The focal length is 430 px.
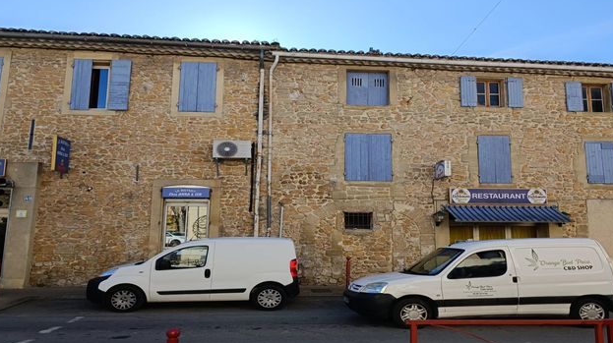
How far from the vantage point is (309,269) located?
12.3 meters

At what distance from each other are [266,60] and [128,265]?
736 centimetres

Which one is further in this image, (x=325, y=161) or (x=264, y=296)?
(x=325, y=161)

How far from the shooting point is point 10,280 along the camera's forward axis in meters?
11.1

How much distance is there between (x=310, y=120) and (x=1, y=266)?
9327 mm

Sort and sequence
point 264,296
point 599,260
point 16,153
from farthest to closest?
point 16,153 > point 264,296 > point 599,260

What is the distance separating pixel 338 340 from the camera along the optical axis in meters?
6.22

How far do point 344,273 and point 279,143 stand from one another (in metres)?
4.26

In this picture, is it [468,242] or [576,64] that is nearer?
[468,242]

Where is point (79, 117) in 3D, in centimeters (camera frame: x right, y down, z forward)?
(-649, -154, 1230)

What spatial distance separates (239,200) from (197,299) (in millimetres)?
4169

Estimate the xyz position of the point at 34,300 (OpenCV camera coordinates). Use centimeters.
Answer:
(-625, 297, 988)

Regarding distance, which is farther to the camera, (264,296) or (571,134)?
(571,134)

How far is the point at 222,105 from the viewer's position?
12.8 metres

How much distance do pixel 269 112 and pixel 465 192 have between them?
20.9 feet

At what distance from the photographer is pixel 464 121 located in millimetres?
13324

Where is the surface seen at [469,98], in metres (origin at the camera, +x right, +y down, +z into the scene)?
(5.14, -2.29, 13.45)

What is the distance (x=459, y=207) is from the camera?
12.6 metres

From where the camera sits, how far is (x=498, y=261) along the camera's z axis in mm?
7192

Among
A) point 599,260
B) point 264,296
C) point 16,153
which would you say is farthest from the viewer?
point 16,153

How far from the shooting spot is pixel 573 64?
13536 millimetres

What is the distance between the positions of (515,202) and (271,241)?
8028mm

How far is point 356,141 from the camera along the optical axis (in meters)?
13.0
